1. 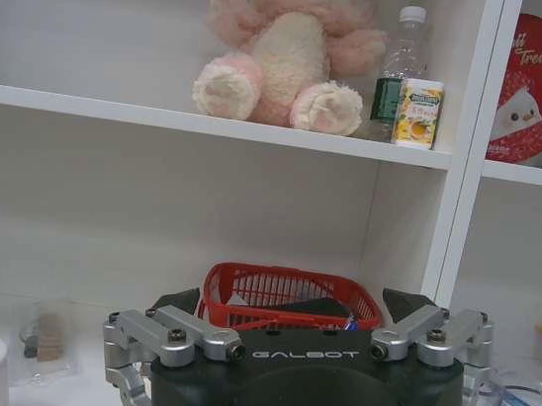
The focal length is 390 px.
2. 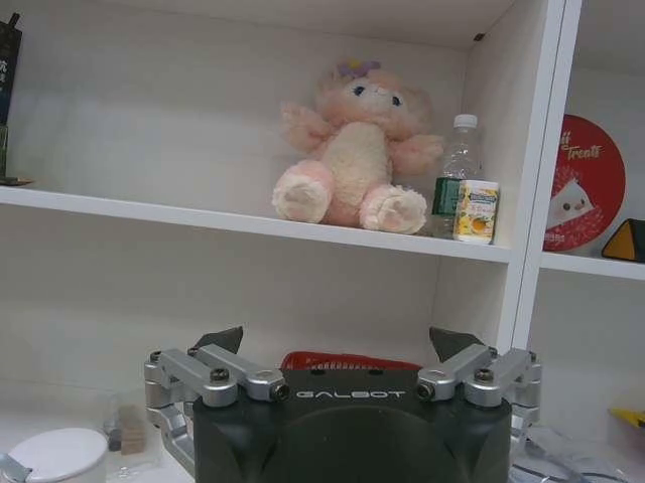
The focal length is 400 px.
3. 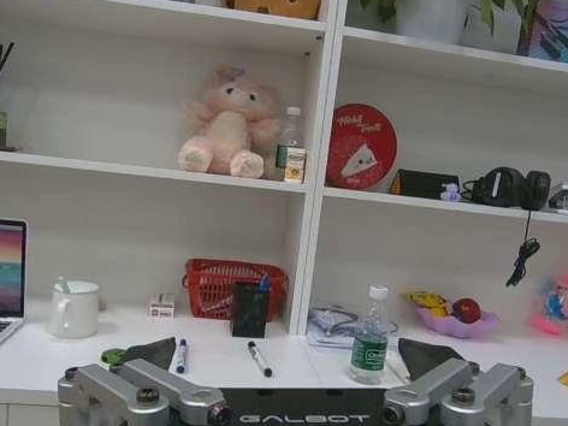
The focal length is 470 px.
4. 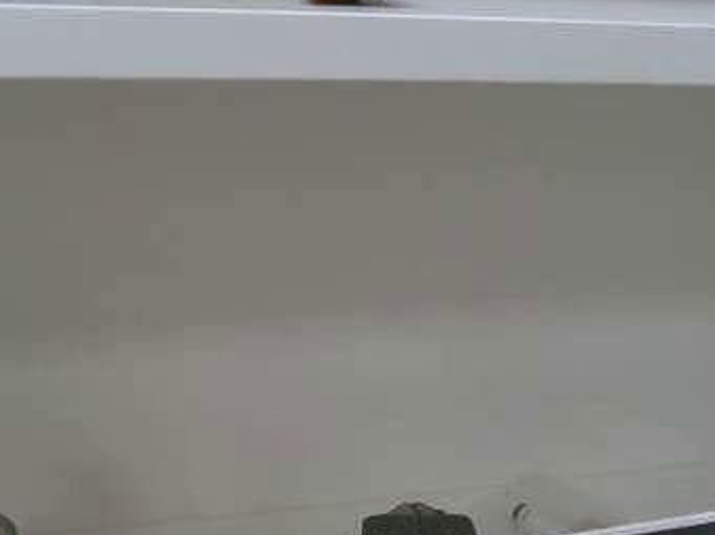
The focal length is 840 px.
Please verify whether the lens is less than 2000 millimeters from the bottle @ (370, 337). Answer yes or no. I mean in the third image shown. yes
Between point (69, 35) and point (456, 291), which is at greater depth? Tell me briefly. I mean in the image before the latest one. Point (456, 291) is farther.
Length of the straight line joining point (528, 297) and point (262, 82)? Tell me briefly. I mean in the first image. Roughly 636 millimeters.
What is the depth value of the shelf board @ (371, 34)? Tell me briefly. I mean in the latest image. About 233 millimeters.
